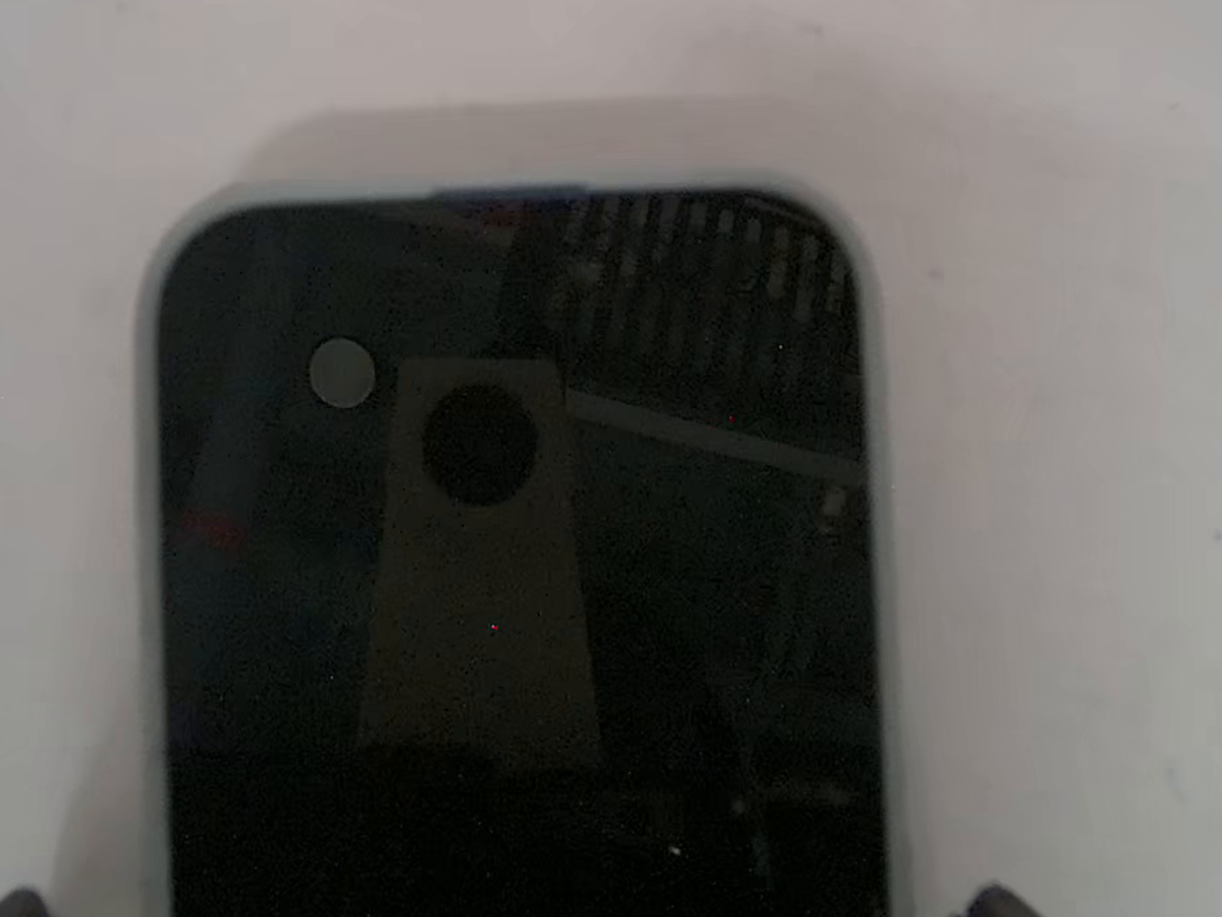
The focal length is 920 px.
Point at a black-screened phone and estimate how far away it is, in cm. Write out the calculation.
Pixel: (516, 674)
Edge pixels: (159, 731), (883, 715)
Size in the image = √((883 - 159)² + (731 - 715)²) = 724 px
True size ≈ 7.0 cm
Depth = focal length · true size / size in the image = 920 · 7.0 / 724 = 8.9 cm
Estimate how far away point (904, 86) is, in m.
0.10
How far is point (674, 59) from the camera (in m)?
0.10
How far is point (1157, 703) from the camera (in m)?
0.10
